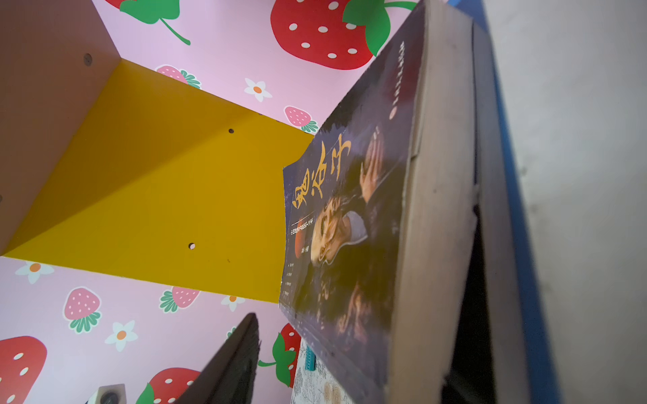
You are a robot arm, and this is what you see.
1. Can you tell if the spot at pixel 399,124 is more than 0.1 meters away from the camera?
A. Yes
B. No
B. No
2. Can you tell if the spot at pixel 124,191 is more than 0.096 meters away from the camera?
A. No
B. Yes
B. Yes
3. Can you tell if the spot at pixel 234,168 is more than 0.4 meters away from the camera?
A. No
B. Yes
A. No
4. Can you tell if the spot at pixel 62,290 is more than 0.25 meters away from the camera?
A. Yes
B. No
A. Yes
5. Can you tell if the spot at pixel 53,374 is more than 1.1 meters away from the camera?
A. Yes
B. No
B. No
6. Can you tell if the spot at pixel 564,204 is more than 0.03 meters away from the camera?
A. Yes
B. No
A. Yes
